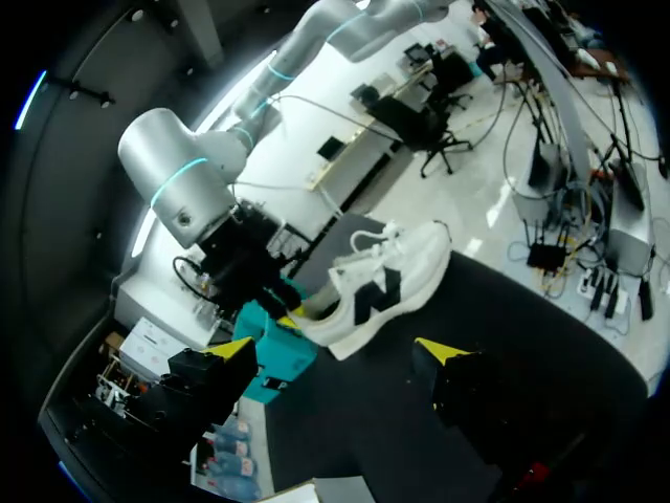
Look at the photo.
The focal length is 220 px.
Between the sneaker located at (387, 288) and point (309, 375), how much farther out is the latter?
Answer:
8 in.
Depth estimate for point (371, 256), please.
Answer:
13 in.
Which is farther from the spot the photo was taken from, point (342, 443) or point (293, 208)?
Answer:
Point (293, 208).
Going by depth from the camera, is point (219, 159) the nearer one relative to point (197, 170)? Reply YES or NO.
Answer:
NO.
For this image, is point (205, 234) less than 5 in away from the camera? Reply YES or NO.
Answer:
NO.
